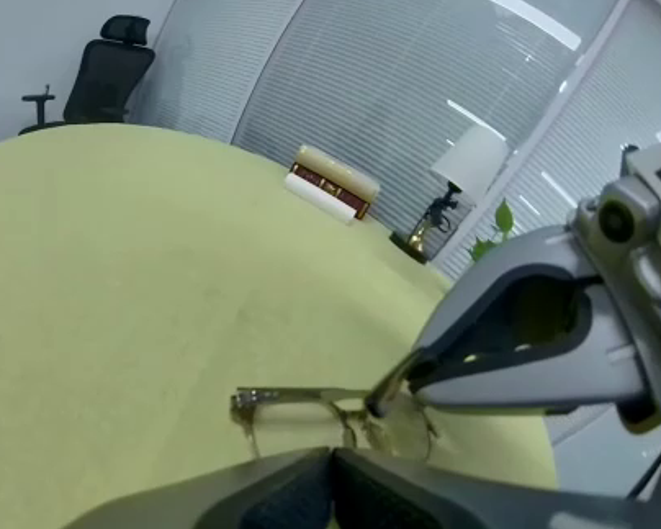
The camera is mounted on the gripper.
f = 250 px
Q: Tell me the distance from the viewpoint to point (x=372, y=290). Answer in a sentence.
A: Measured from the camera, point (x=372, y=290) is 30.3 cm away.
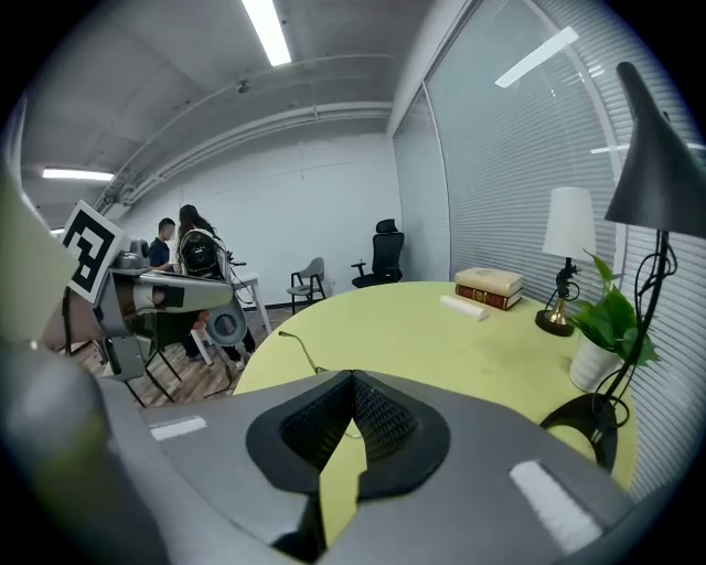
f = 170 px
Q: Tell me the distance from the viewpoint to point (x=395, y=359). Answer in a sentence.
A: Measured from the camera, point (x=395, y=359) is 34.0 cm away.
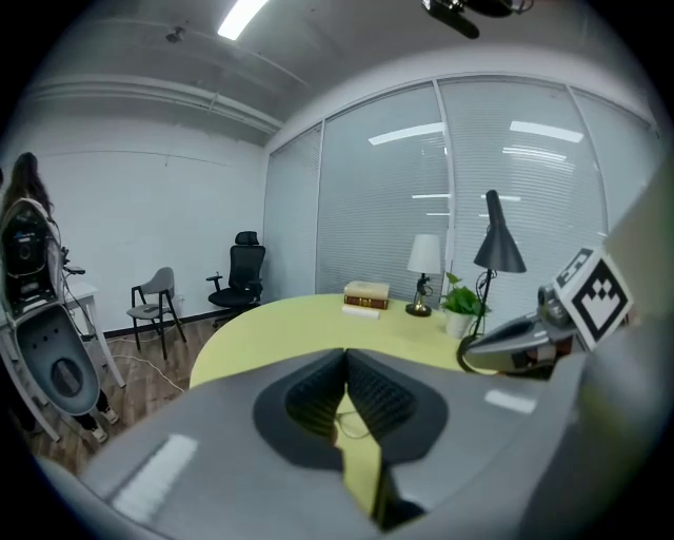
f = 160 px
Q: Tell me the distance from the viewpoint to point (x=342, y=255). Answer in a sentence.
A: Measured from the camera, point (x=342, y=255) is 130.9 cm away.
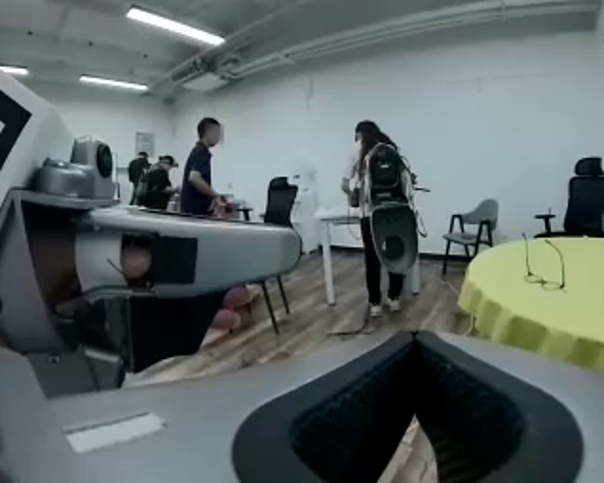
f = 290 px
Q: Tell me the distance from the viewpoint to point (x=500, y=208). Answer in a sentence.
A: Measured from the camera, point (x=500, y=208) is 255.3 cm away.
